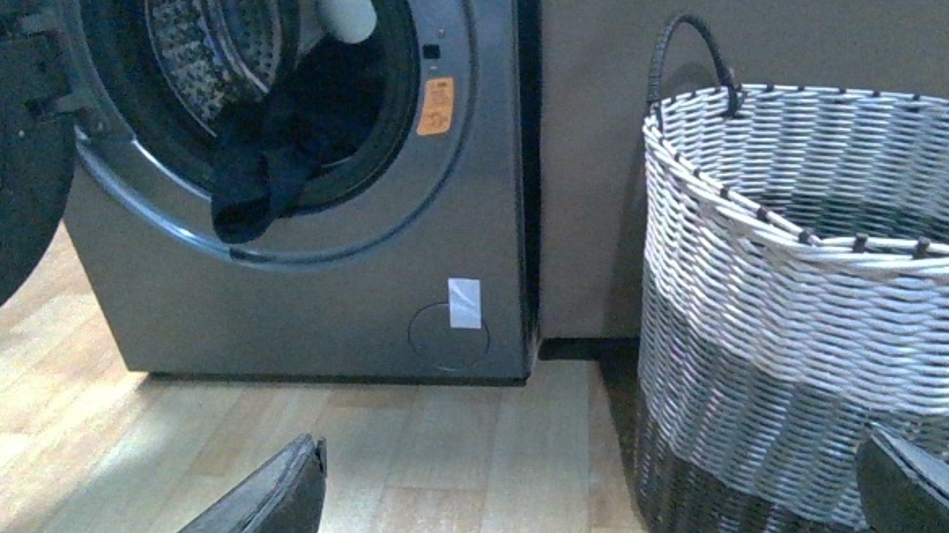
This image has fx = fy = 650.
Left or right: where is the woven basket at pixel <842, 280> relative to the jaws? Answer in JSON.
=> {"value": "right"}
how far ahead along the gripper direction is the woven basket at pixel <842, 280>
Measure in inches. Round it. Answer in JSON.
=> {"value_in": 12}
